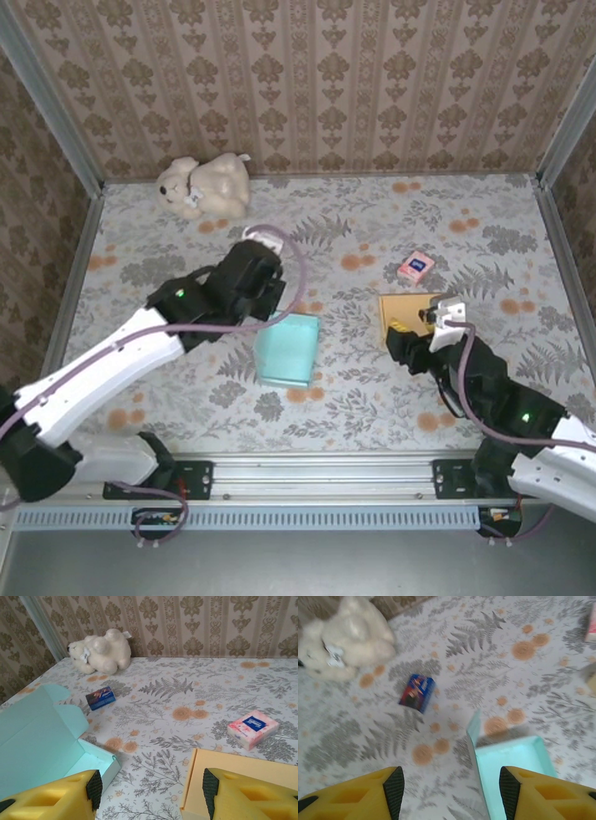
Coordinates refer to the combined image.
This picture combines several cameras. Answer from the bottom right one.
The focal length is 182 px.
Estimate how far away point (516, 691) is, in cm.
34.6
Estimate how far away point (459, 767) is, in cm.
32.3
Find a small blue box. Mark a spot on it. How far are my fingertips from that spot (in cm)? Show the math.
Where the fingertips would meet: pixel (452, 774), depth ≈ 9.4 cm
Small blue box: pixel (417, 692), depth ≈ 36.3 cm
Ahead = object depth - fingertip depth = 36.3 - 9.4 = 26.9 cm
Right of the fingertips ≈ -6.3 cm
Down from the fingertips ≈ -6.6 cm
Straight-line distance = sqrt(ahead^2 + right^2 + down^2) = sqrt(26.9^2 + (-6.3)^2 + (-6.6)^2) = 28.4 cm
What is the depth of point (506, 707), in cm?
34.0
